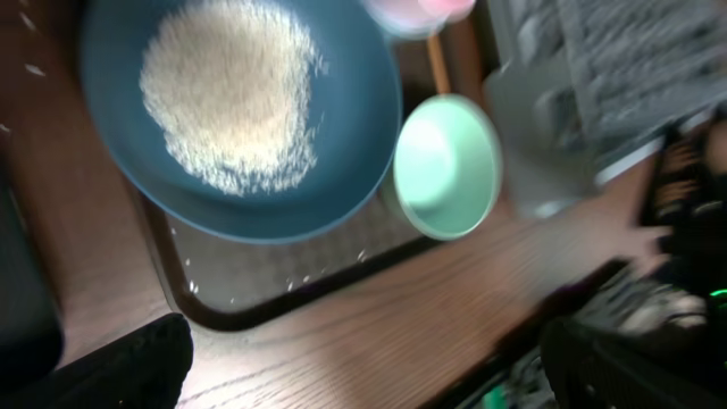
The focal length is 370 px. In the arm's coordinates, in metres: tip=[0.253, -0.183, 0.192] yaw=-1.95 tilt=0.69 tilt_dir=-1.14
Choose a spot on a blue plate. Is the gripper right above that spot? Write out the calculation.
Blue plate: pixel (286, 216)
Where the gripper would land: (227, 255)
Offset right in the image ≈ 0.039 m
Offset up in the image ≈ 0.029 m
Image right, in the arm's axes = (cos(yaw), sin(yaw)) = (cos(-1.95), sin(-1.95)) = (-0.370, -0.929)
Image up, in the arm's axes = (-sin(yaw), cos(yaw)) = (0.929, -0.370)
Move = offset right * image right + offset up * image up = 0.039 * (-0.370, -0.929) + 0.029 * (0.929, -0.370) = (0.013, -0.047) m
Goal = tip + move = (0.253, -0.183) + (0.013, -0.047) = (0.266, -0.230) m
Distance to move = sqrt(0.013^2 + (-0.047)^2) = 0.049 m
Lined up (within 0.02 m)? 0.049 >= 0.02, so no
